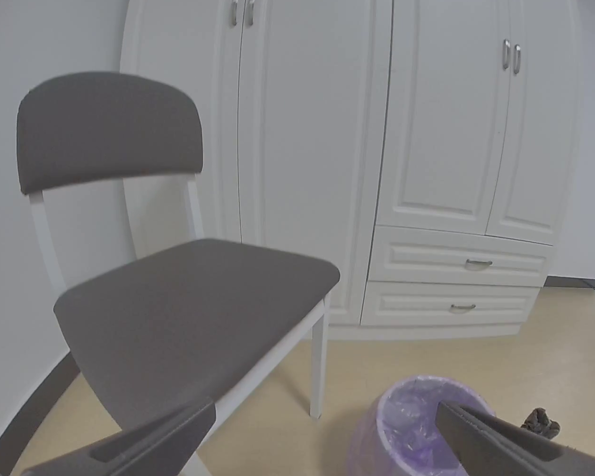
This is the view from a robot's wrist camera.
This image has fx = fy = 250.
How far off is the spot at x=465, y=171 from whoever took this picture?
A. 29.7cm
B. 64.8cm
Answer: B. 64.8cm
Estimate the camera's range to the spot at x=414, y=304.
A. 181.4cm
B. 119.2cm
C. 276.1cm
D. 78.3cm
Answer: D. 78.3cm
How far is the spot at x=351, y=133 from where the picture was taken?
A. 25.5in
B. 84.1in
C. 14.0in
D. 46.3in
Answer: A. 25.5in
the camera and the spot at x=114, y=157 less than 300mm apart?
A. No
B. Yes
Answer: A. No
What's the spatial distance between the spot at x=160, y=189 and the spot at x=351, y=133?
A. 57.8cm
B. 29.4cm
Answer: A. 57.8cm
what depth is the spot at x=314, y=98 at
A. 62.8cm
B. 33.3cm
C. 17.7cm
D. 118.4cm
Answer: A. 62.8cm
